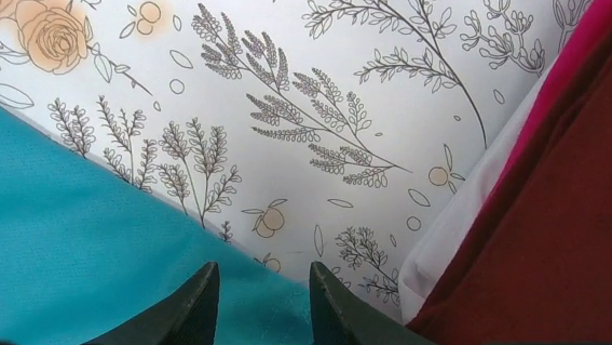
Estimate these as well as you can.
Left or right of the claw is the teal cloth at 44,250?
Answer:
left
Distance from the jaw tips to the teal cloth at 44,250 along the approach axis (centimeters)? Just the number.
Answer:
2.5
